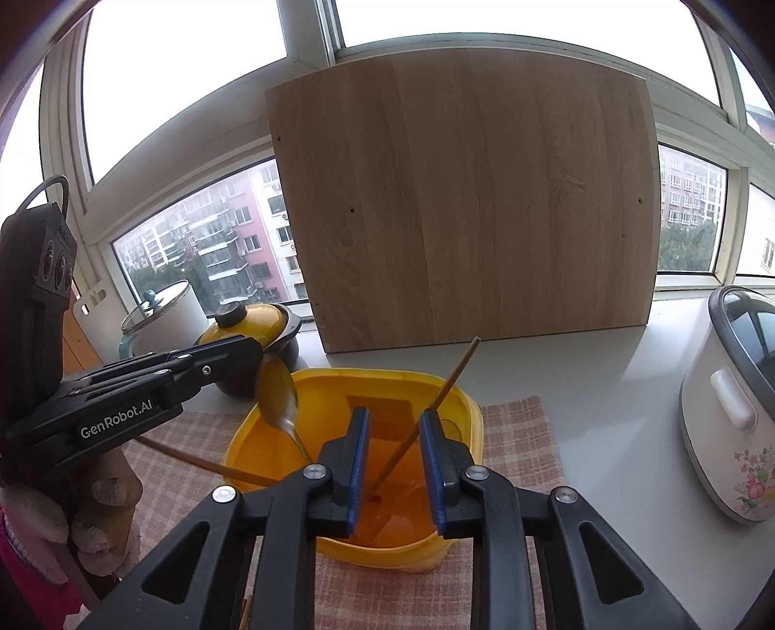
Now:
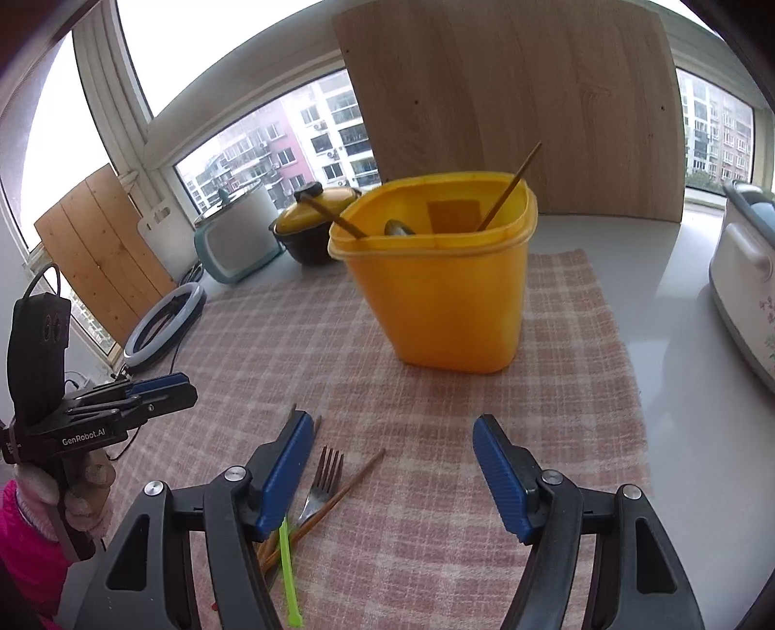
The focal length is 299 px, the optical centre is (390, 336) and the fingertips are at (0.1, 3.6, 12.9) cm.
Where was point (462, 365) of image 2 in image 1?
[390, 565]
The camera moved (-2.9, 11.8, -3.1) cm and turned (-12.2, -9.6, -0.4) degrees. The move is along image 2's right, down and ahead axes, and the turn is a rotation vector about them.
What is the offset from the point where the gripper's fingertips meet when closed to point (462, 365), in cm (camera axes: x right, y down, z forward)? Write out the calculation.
In image 1: (390, 565)
Lens distortion: too large to triangulate
Estimated depth: about 24.9 cm
Right of the camera = (x - centre x) * depth / focal length = (462 - 390) * 24.9 / 299 = 6.0 cm
Down from the camera = (y - centre y) * depth / focal length = (365 - 336) * 24.9 / 299 = 2.4 cm
Offset = (right, down, depth) - fingertips = (6.0, 2.4, 24.9) - (0.1, 3.6, 12.9) = (5.9, -1.2, 12.0) cm
If I closed now, would that point be between the fingertips? no
